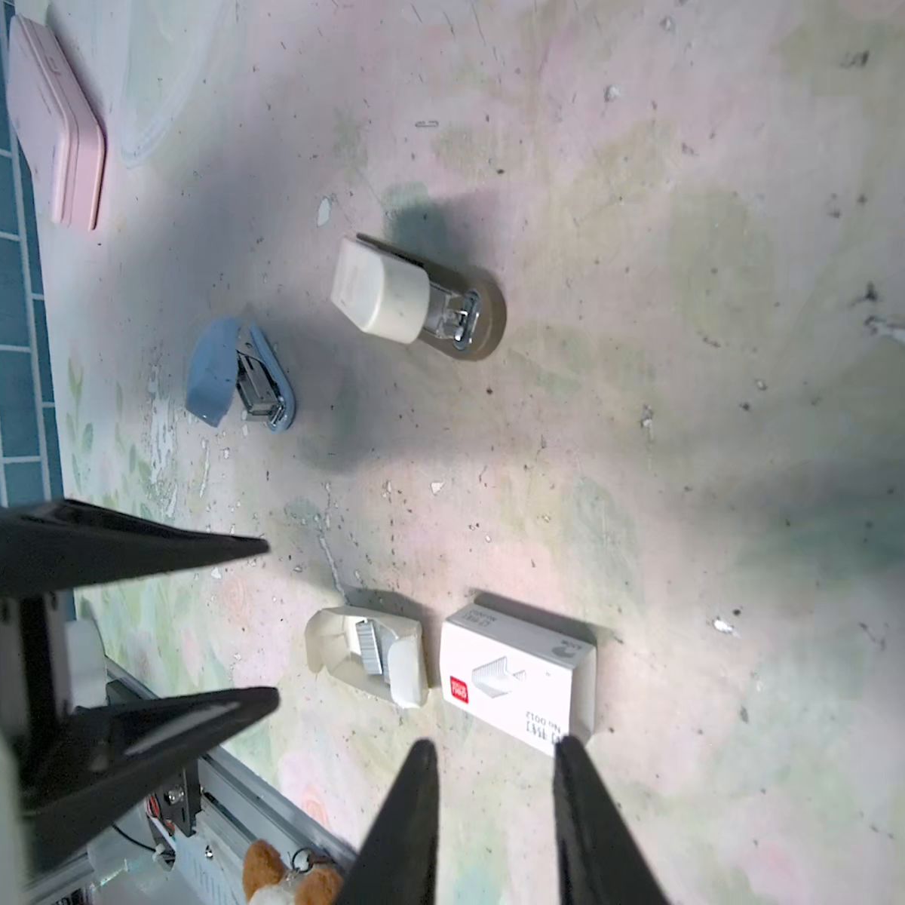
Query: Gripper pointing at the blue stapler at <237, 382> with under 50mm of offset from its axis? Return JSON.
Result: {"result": false}
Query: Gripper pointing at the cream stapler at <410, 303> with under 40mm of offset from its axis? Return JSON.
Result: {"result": false}
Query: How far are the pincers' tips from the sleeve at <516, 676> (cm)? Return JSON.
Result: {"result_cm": 7.5}
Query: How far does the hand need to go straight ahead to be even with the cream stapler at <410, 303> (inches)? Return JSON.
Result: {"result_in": 3.7}
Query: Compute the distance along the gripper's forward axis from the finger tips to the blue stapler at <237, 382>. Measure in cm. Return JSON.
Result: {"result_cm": 17.9}
